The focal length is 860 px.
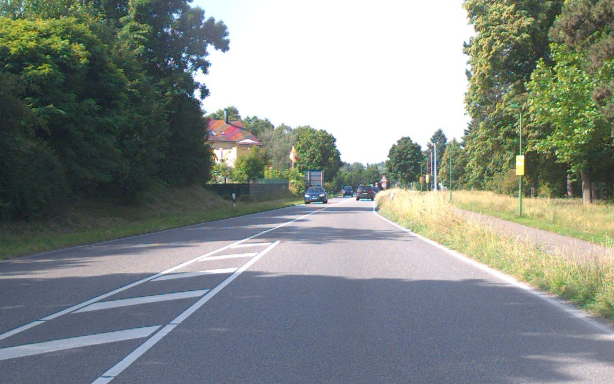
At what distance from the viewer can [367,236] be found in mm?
25068

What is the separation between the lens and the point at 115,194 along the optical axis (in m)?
38.2

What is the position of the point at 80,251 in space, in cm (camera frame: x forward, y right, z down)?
(2031, -522, 132)

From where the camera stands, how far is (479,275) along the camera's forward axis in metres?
14.9

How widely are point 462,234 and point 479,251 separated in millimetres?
2300

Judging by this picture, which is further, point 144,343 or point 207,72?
point 207,72

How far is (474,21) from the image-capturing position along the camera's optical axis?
50240mm

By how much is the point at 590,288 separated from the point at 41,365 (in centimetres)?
696

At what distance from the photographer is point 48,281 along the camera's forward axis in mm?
14084

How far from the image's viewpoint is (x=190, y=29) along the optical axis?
46485 millimetres

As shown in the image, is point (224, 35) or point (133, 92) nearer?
point (133, 92)

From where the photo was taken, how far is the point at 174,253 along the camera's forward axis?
19170 mm

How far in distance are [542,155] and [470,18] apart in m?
8.84

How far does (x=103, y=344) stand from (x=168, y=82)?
37500 millimetres

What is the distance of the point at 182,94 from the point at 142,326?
36.5 m

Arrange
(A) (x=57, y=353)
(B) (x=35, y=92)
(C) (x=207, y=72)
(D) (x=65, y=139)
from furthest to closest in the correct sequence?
(C) (x=207, y=72), (D) (x=65, y=139), (B) (x=35, y=92), (A) (x=57, y=353)

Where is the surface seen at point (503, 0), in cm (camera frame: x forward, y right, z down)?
(5049, 1172, -1090)

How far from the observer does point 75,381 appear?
22.5ft

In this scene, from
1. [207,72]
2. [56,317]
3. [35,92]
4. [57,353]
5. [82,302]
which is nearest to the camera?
[57,353]

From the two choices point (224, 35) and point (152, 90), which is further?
point (224, 35)

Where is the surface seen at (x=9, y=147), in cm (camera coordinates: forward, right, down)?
(2588, -871, -126)

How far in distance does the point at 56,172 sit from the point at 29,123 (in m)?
1.93

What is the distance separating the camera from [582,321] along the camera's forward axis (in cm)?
980
